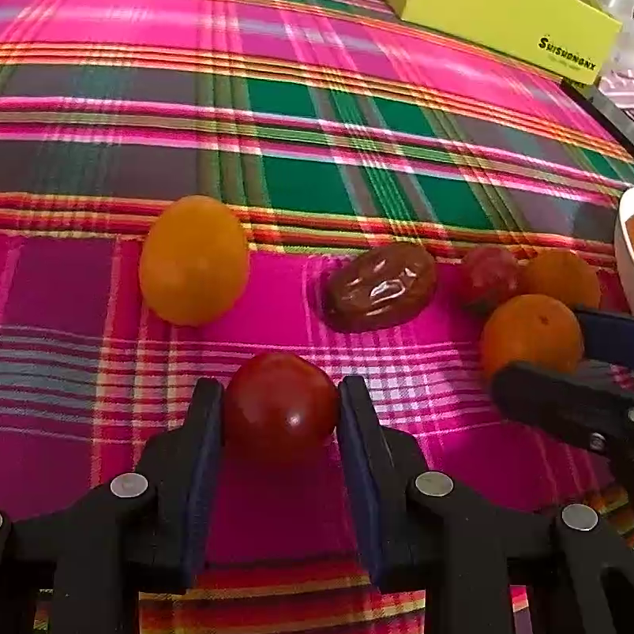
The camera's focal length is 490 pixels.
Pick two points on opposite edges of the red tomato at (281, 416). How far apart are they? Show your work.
Actual size ≈ 2.7 cm
Endpoints: (281, 352), (281, 463)
Size in the image = 463 − 352 = 111 px
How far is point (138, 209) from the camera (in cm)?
17.6
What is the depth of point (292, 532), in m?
0.11
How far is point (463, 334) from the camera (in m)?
0.17
